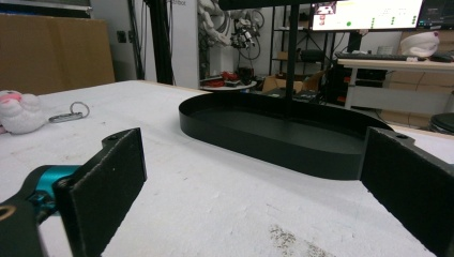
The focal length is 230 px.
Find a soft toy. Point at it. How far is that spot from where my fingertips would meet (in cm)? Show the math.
Where the fingertips would meet: pixel (245, 141), depth ~ 11.2 cm
Soft toy: pixel (23, 119), depth ~ 32.6 cm
Forward = object depth - fingertip depth = 32.6 - 11.2 = 21.4 cm
Right of the fingertips ~ -29.7 cm
Down from the fingertips ~ -1.9 cm
Total distance = sqrt(forward**2 + right**2 + down**2) = sqrt(21.4**2 + (-29.7)**2 + (-1.9)**2) = 36.7 cm
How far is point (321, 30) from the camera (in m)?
1.57
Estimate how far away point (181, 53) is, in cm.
246.6
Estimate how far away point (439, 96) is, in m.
1.49
